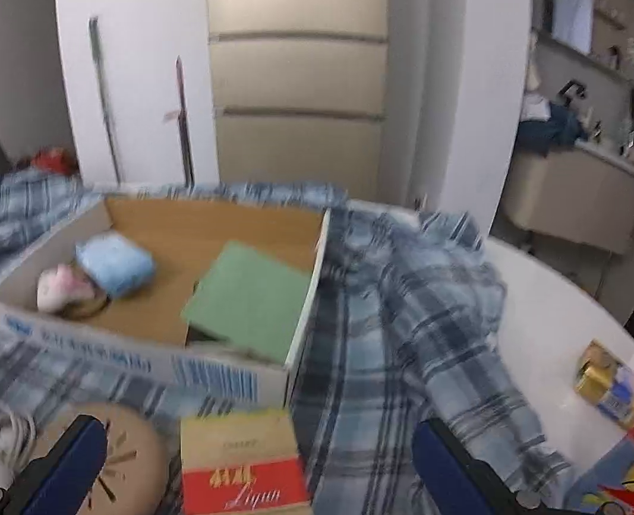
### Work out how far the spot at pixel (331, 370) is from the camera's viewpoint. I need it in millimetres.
226 mm

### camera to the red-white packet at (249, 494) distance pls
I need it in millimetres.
130 mm

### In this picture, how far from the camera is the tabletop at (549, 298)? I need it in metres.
0.329 m

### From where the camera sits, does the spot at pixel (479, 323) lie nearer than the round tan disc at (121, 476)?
No

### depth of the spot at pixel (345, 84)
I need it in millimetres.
1008 mm

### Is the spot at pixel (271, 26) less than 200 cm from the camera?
Yes

